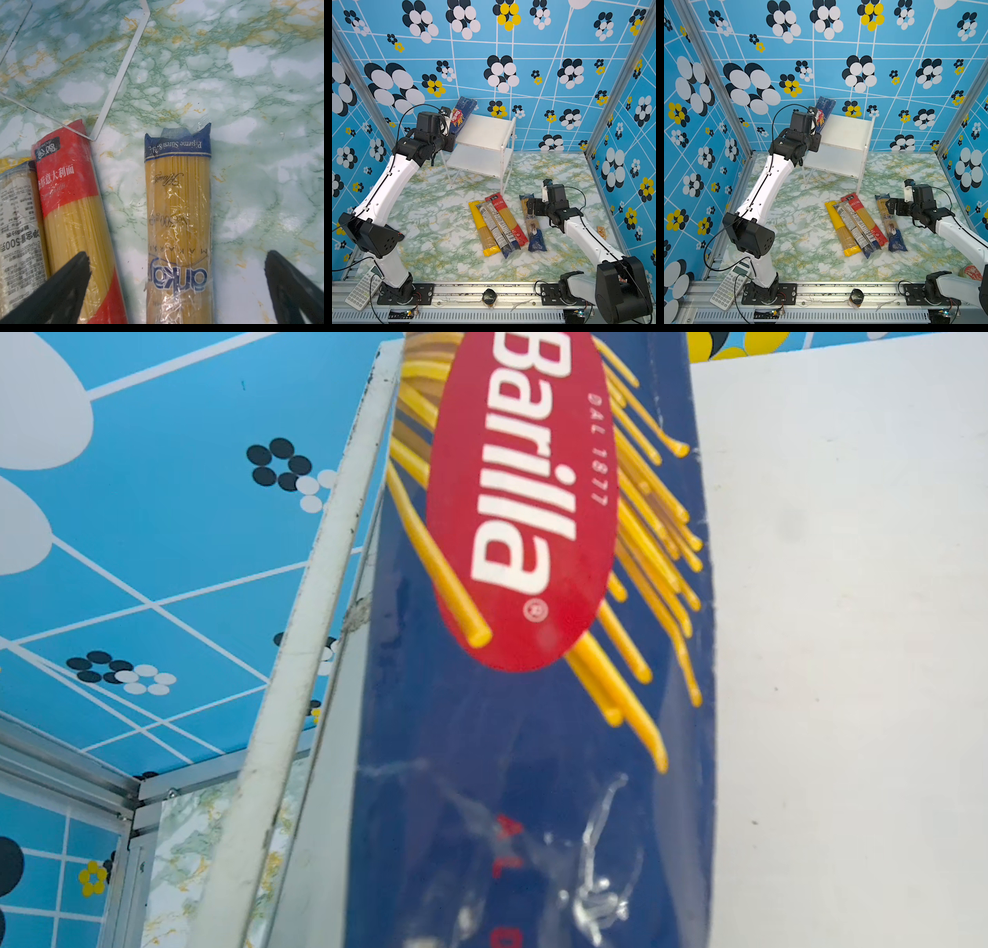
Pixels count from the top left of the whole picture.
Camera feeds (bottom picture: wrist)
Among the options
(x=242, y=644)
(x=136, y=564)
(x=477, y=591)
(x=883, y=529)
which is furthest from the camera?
(x=242, y=644)

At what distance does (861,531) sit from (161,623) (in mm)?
464

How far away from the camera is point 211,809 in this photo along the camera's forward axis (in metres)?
0.53

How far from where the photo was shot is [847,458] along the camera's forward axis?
0.531ft

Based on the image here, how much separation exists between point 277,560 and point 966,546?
397 mm

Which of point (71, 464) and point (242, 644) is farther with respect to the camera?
point (242, 644)

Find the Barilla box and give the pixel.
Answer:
(531,778)

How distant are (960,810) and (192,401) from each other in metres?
0.37

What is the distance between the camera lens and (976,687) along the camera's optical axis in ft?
0.39

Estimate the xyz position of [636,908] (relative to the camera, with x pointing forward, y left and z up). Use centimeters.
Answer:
(6.1, -1.7, -3.0)

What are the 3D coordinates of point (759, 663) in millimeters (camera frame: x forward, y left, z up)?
(134, -69, -6)

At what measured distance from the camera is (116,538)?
14.34 inches

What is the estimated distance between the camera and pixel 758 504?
160 millimetres

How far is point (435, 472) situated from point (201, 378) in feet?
0.92

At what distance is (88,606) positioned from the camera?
0.40 m

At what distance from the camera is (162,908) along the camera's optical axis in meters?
0.49

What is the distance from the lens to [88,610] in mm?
406

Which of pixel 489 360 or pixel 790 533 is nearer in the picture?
pixel 489 360
